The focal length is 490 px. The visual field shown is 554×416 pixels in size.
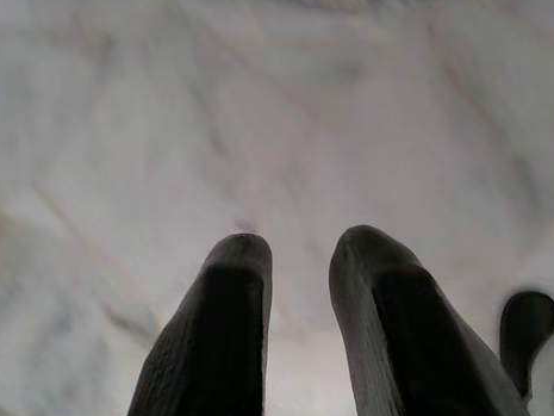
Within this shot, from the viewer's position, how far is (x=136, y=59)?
0.837 m

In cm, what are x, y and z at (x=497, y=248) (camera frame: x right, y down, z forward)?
(28.5, 5.3, 63.3)

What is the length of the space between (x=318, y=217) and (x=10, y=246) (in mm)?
580

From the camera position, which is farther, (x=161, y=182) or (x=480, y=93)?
(x=161, y=182)

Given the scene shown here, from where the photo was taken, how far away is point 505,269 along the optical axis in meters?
0.629

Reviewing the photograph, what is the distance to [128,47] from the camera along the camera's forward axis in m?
0.841

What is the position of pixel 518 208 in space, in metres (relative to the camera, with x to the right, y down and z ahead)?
(0.309, 0.000, 0.628)

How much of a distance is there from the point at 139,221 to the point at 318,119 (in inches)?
13.57

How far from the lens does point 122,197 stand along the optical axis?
0.829 meters

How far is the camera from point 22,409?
87.1 cm

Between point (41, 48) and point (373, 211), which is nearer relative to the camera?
point (373, 211)

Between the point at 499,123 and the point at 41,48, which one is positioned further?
the point at 41,48

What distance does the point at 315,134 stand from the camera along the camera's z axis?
709mm

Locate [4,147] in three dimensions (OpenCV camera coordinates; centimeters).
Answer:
(-50.1, -11.1, 88.7)

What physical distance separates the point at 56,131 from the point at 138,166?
174 mm

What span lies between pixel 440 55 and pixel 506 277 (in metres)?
0.303

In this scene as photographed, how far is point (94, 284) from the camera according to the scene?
32.84 inches

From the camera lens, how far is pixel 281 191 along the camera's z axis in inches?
28.51

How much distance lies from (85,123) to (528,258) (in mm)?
724

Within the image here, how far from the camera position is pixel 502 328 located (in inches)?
24.61

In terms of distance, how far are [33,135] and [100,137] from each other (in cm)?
13.5
